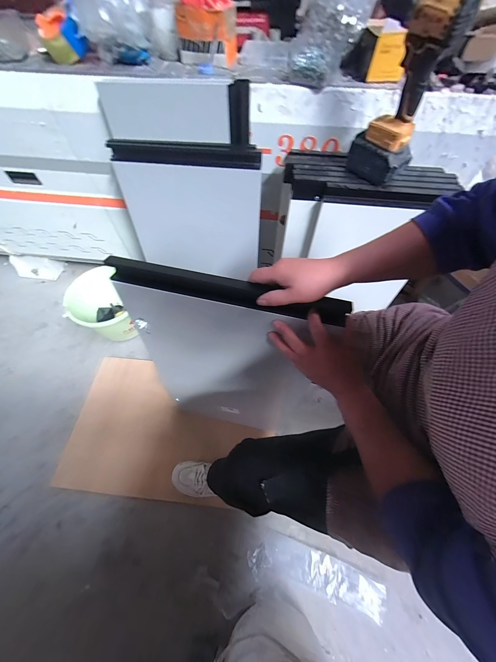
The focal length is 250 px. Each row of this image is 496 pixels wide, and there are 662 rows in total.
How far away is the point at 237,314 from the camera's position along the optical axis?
425mm

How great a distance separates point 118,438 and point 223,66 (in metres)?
1.184

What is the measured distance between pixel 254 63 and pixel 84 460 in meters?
1.284

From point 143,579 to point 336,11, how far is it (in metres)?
1.619

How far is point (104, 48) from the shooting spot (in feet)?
2.054

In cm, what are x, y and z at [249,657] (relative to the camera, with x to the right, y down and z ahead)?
(0.3, 64.4, 48.6)

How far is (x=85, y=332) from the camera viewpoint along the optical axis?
3.734 ft

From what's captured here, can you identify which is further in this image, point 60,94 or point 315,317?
point 60,94

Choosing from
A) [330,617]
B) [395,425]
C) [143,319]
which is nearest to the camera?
[395,425]

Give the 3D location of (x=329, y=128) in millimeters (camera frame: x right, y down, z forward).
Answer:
(205, -509, 619)

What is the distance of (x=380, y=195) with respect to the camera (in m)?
0.581

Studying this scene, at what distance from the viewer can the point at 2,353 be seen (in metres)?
1.104

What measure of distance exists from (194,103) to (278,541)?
1269 mm

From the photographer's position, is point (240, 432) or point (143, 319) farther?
point (240, 432)

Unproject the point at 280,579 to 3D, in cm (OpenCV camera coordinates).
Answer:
(9.8, 73.9, 73.5)

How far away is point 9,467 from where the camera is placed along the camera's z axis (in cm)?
90.0

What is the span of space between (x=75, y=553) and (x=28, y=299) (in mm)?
1180

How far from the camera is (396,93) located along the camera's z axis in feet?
1.885

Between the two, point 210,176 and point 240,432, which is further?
point 240,432

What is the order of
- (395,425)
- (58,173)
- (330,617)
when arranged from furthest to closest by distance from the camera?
1. (58,173)
2. (330,617)
3. (395,425)

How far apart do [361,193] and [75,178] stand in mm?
916

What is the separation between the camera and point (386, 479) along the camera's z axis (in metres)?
0.320

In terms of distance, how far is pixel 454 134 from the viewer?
598 mm
